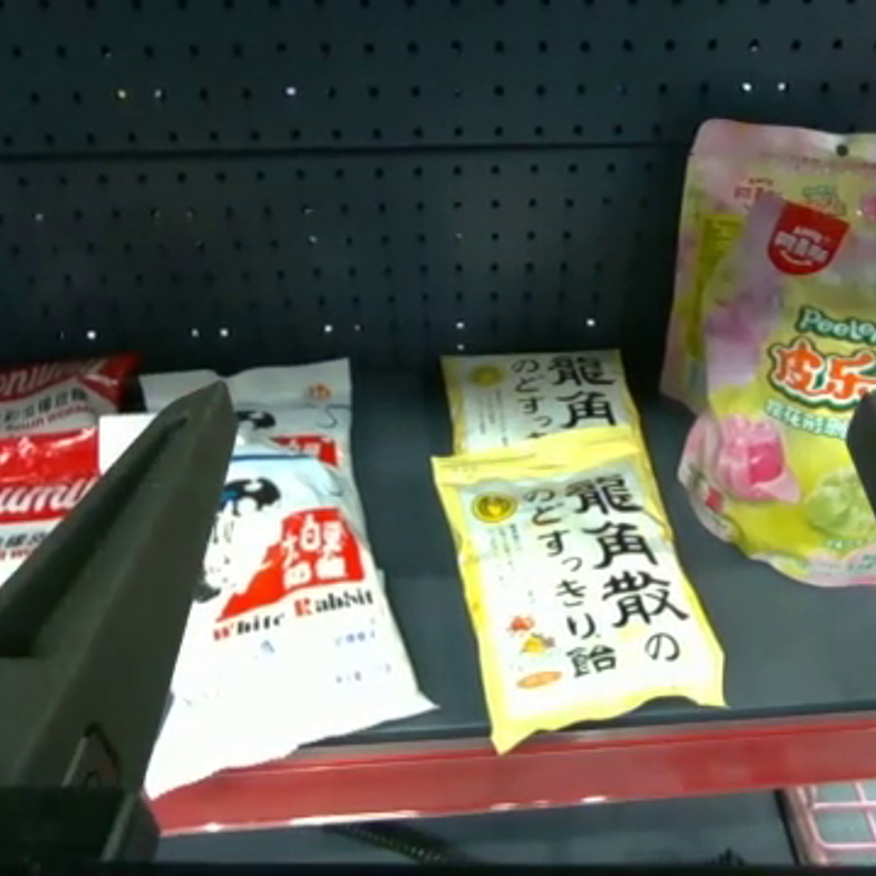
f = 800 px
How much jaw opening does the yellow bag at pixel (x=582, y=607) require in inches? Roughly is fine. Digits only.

4

